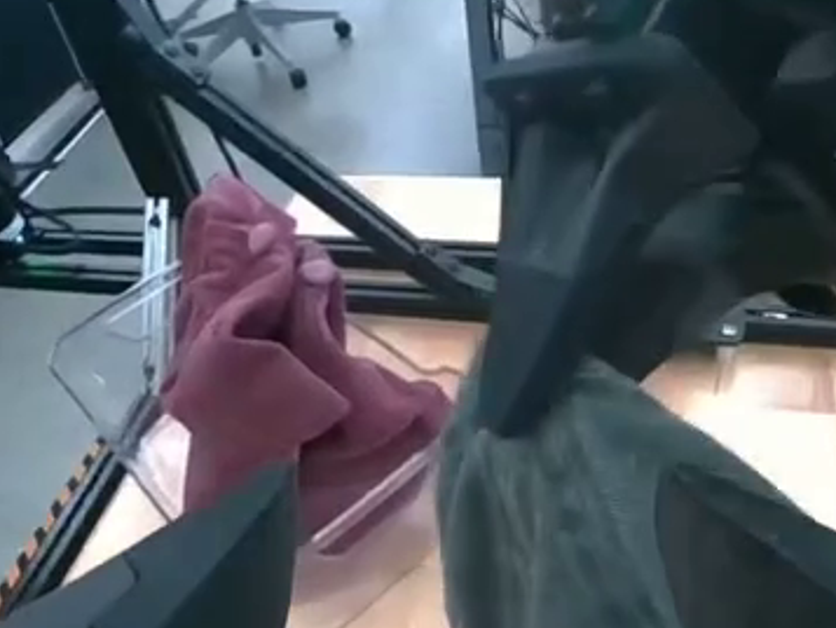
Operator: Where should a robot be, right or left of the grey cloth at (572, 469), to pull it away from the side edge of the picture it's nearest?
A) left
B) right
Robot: A)
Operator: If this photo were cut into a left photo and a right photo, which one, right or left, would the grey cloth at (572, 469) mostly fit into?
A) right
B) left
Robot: A)
